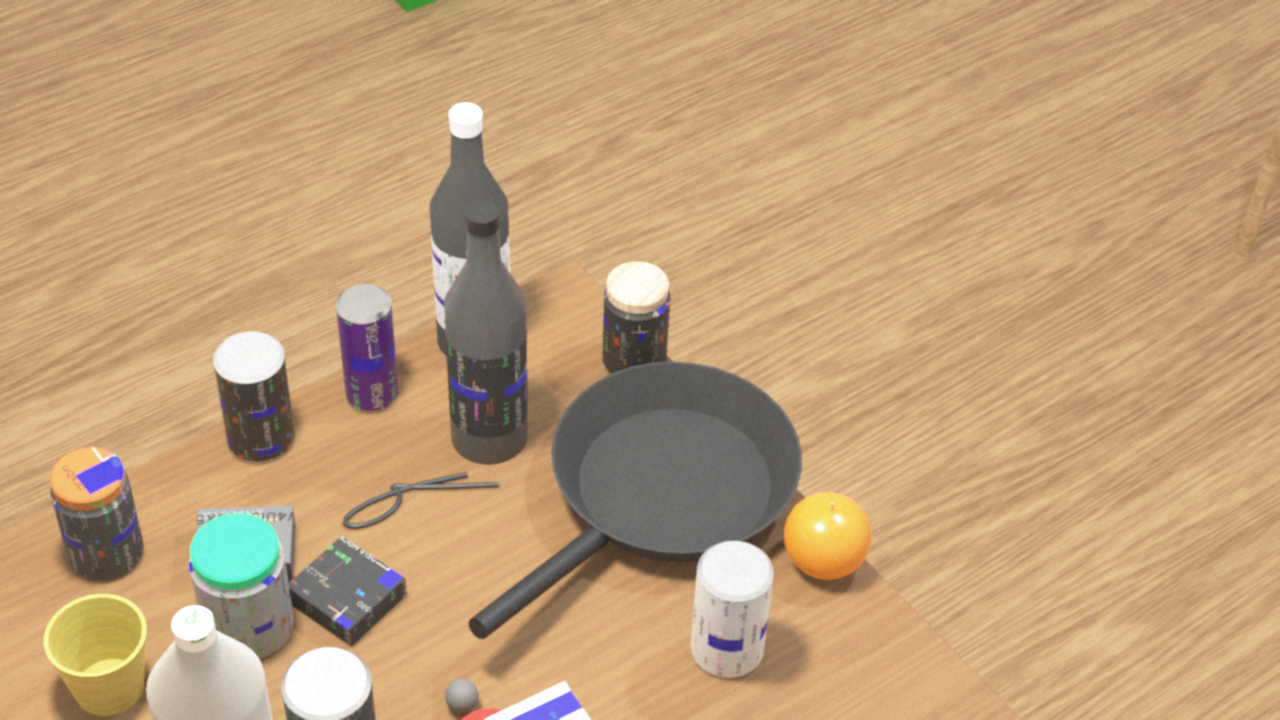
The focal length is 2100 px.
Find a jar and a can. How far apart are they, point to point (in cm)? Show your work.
Jar: at (243, 581), depth ≈ 179.3 cm
Can: at (731, 608), depth ≈ 180.1 cm
Offset in the image plane ≈ 41.8 cm
Depth offset = 180.1 - 179.3 = 0.8 cm
Straight-line distance = √(offset in the image plane² + depth offset²) = √(41.8² + 0.8²) = 41.8 cm
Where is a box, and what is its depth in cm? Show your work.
Position in the image: (346, 590)
Edges: (309, 564), (383, 616)
Span in pixels = √((383 - 309)² + (616 - 564)²) = 90 px
Real span ≈ 8.5 cm
Distance from the camera = focal length × real span / span in pixels = 2100 × 8.5 / 90 = 198.3 cm
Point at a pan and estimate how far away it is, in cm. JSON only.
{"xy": [663, 470], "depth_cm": 204.0}
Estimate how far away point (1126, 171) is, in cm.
377.1
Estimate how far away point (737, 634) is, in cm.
182.9
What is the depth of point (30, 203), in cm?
362.5
